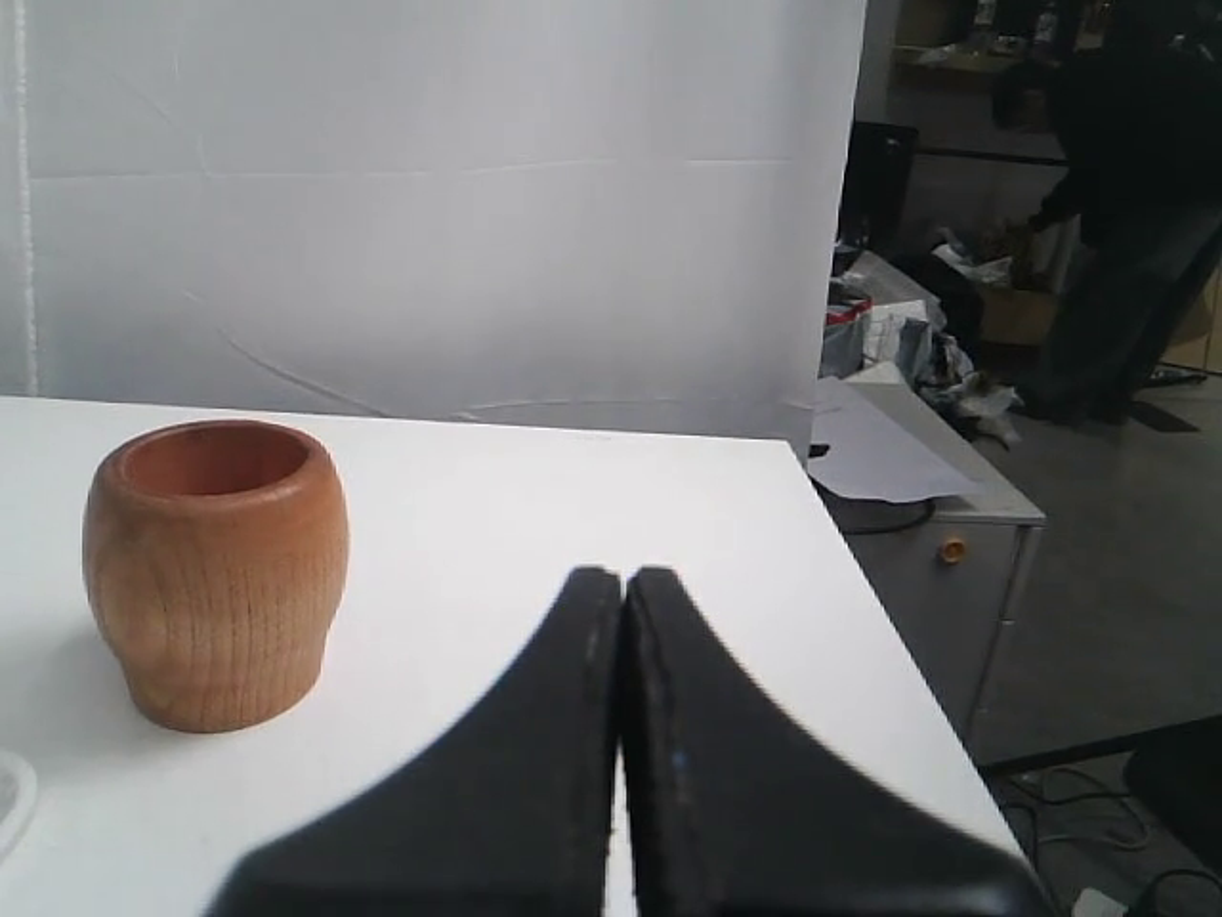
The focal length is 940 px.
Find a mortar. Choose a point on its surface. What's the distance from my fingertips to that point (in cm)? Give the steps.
Where the fingertips would meet: at (621, 685), depth ~ 12.0 cm
Mortar: at (216, 570), depth ~ 36.6 cm
Forward = object depth - fingertip depth = 36.6 - 12.0 = 24.6 cm
Right of the fingertips ~ -15.3 cm
Down from the fingertips ~ 2.4 cm
Straight-line distance = sqrt(forward**2 + right**2 + down**2) = sqrt(24.6**2 + (-15.3)**2 + 2.4**2) = 29.1 cm
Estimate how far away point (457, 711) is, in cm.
42.9
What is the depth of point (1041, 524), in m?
0.970
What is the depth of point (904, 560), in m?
0.968
